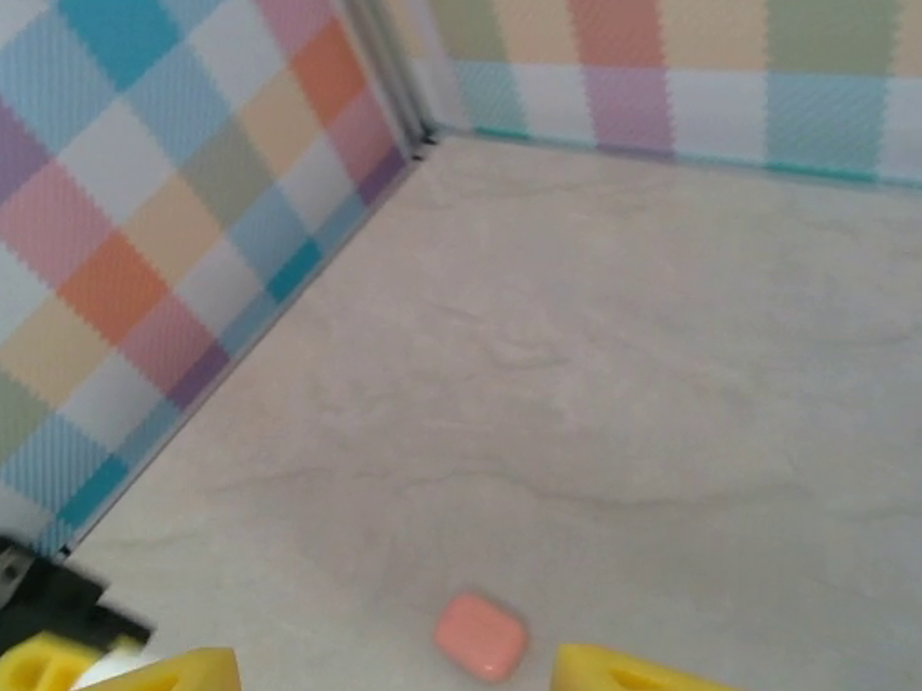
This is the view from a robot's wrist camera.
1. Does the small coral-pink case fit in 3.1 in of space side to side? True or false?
true
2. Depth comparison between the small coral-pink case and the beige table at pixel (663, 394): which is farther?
the beige table
